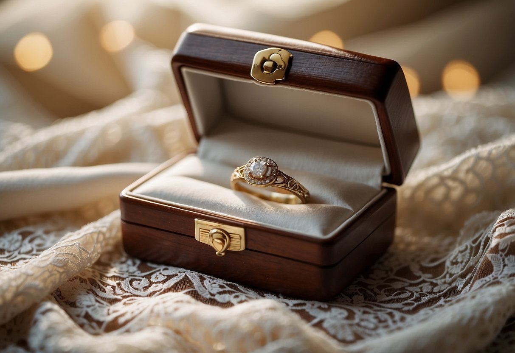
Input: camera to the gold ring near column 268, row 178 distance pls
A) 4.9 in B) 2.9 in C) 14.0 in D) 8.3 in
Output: D
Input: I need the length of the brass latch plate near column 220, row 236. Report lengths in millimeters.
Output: 13 mm.
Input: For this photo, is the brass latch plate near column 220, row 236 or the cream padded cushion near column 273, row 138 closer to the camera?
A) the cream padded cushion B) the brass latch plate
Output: B
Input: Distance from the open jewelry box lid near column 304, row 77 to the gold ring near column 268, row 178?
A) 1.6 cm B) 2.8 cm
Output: B
